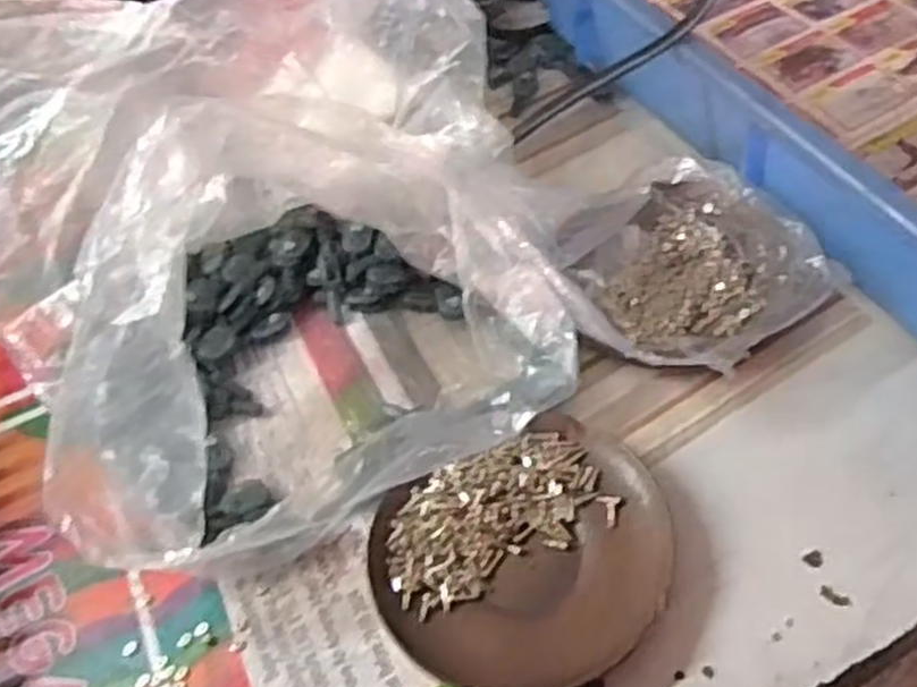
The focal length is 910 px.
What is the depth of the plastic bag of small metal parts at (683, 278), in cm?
42.3
